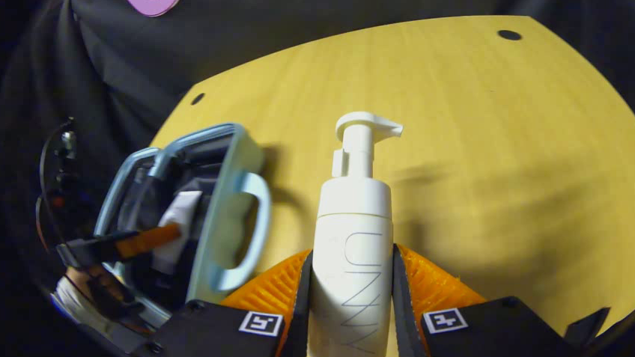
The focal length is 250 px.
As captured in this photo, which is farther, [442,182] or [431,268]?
[442,182]

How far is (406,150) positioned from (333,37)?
466 millimetres

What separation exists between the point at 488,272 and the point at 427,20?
0.620m

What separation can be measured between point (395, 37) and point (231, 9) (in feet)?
1.474

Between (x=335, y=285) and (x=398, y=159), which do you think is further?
(x=398, y=159)

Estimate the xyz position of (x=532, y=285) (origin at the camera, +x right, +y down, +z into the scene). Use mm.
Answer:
(194, 128, 136)

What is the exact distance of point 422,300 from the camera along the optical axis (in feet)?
0.279

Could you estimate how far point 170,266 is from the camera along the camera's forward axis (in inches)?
11.37

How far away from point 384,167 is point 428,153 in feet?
0.185

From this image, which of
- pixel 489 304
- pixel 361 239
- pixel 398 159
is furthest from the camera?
pixel 398 159

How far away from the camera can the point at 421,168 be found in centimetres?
25.5

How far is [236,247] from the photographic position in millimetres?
286

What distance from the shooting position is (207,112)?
1.810 feet

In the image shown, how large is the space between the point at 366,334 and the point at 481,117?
30.4cm

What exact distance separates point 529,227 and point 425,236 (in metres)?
0.113

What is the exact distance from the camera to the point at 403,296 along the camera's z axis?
0.299 ft

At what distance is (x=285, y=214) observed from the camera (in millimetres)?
298

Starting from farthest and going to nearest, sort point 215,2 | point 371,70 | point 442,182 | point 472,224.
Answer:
1. point 215,2
2. point 371,70
3. point 442,182
4. point 472,224

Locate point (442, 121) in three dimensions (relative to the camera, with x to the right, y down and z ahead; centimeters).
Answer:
(16.1, -8.2, 27.3)

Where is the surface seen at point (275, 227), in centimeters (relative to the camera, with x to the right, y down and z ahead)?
(-5.4, 7.0, 29.4)

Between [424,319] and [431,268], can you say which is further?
[431,268]

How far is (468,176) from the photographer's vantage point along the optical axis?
0.224 metres

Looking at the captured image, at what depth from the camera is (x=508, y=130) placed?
223mm
